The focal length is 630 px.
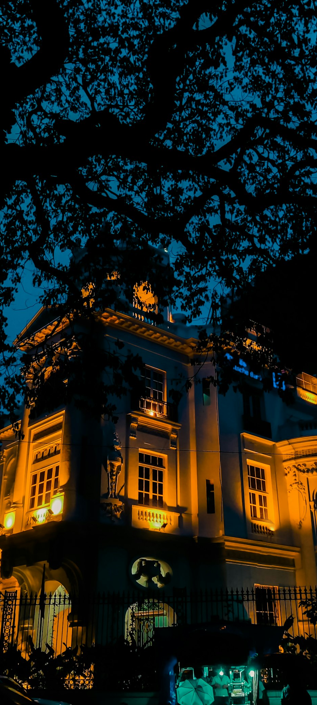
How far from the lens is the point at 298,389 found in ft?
91.8

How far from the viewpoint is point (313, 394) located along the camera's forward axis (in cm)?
2897

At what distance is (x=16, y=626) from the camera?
22.5 m

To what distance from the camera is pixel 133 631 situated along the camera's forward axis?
63.0ft

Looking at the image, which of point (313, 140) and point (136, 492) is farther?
point (136, 492)

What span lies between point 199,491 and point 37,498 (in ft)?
19.6

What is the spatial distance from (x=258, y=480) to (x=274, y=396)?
3881mm

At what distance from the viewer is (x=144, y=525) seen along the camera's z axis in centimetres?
2136

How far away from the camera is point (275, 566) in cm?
2370

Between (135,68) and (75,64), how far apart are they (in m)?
1.21

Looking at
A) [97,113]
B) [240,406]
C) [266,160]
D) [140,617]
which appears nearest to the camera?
[97,113]

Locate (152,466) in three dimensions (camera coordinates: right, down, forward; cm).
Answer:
(-23, 412, 2289)

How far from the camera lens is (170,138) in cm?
1286

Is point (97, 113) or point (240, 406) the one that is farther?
point (240, 406)

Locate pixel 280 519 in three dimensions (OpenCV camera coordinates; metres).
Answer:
(4.77, 6.55, 24.86)

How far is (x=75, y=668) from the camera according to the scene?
44.9 ft

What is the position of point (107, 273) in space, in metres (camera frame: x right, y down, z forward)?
(-1.06, -1.66, 13.19)

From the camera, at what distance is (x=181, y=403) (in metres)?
25.0

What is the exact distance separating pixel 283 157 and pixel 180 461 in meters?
14.2

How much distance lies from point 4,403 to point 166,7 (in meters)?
8.52

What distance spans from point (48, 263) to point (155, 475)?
12813mm

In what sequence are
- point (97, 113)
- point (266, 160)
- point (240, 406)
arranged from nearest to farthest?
point (97, 113), point (266, 160), point (240, 406)

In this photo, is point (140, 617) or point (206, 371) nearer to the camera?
point (140, 617)
